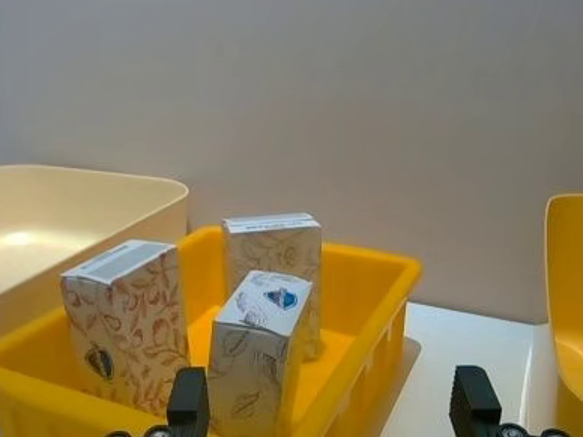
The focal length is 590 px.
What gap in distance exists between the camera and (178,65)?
549mm

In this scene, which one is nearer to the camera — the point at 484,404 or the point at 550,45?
the point at 484,404

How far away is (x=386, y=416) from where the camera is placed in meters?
0.363

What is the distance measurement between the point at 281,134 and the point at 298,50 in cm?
7.2

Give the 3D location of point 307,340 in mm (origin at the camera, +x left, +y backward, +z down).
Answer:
(-11, -407, 85)

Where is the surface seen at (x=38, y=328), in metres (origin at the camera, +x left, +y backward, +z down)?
(0.137, -0.317, 0.060)

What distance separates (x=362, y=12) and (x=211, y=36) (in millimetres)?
137

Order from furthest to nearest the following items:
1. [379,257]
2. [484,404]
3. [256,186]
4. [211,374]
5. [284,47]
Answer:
1. [256,186]
2. [284,47]
3. [379,257]
4. [211,374]
5. [484,404]

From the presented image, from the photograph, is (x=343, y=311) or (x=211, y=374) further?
(x=343, y=311)

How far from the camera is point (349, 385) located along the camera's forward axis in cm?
27.4

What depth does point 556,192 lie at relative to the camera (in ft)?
1.477

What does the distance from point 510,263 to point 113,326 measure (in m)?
0.324

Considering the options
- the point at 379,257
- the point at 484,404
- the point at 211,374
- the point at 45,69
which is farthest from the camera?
the point at 45,69

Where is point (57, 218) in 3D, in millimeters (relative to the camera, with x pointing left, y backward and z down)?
(251, -638, 1)

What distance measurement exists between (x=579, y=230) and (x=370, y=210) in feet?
0.548

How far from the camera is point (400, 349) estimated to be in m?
0.414

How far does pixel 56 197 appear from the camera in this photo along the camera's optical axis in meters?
0.633

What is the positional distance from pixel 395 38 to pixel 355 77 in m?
0.043

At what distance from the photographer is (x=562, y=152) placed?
44.1 cm

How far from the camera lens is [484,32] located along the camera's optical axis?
0.441m

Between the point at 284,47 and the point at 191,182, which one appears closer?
the point at 284,47

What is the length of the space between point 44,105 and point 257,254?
14.61 inches

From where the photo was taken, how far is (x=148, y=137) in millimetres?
587
